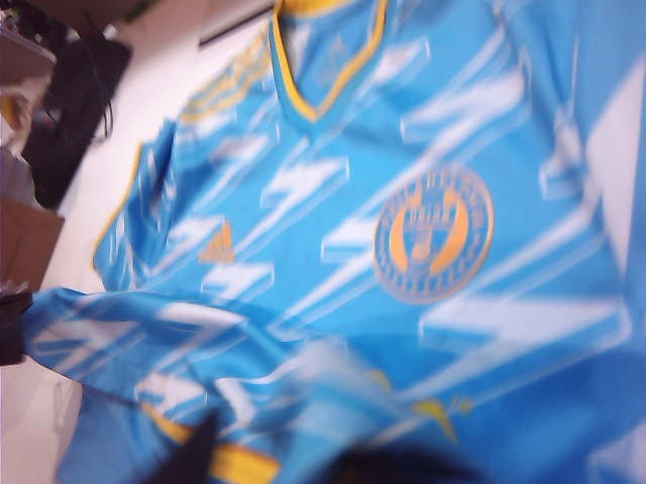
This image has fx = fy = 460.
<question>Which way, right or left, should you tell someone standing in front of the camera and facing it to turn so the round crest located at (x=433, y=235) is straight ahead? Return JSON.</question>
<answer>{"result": "left"}</answer>
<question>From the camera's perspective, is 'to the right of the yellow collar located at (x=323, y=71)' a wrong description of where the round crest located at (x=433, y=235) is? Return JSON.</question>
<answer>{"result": "no"}</answer>
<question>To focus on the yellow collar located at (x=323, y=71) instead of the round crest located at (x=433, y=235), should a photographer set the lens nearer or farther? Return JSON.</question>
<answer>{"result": "farther"}</answer>
